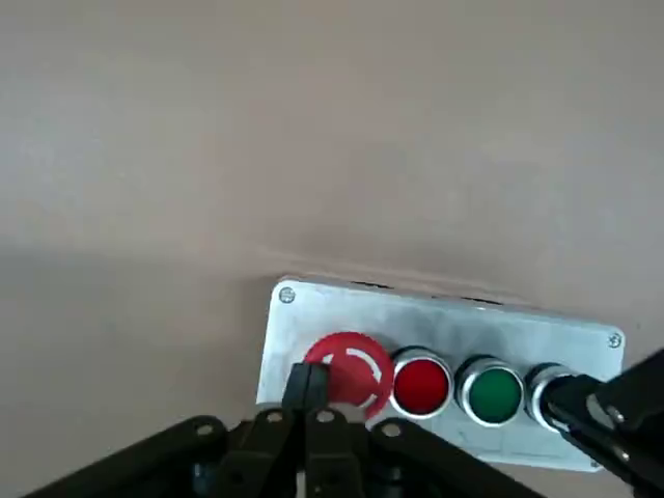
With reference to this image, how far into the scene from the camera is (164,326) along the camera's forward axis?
233mm

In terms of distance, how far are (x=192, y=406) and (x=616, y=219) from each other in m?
0.287

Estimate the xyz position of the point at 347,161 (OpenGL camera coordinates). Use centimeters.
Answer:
(0.8, 5.5, -23.9)

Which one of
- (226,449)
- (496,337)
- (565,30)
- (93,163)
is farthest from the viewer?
(565,30)

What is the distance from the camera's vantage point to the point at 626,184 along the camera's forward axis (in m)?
0.254

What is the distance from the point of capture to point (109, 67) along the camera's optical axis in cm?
22.5

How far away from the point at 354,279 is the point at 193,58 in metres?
0.158

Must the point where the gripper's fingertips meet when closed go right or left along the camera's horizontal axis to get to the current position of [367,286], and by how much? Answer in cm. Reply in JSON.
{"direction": "right", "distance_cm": 2.4}

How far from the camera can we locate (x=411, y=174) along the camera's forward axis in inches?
9.54

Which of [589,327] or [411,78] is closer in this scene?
[589,327]

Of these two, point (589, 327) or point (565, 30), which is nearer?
point (589, 327)

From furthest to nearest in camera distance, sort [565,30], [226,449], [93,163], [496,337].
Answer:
[565,30] → [93,163] → [496,337] → [226,449]

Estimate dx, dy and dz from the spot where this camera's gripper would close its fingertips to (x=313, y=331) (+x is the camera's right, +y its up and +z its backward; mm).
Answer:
(0, 18, -18)

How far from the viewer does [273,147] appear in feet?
0.770

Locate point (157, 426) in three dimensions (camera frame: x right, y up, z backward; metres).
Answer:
(-0.104, -0.101, -0.234)

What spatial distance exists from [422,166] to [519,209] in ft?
0.218

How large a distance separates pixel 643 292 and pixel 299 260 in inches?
8.77

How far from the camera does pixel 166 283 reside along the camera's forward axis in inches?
9.14

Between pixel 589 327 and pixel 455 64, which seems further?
pixel 455 64

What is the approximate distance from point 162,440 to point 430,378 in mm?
107

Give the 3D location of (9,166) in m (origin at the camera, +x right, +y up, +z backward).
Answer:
(-0.180, 0.049, -0.222)

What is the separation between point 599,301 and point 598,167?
8.5 cm

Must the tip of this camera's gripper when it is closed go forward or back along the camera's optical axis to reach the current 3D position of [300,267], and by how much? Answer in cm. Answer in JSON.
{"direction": "forward", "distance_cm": 8.3}

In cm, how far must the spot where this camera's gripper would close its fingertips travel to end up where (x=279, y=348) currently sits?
2.6

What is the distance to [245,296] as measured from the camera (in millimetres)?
236

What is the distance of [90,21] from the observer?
0.223m

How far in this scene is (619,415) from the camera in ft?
0.390
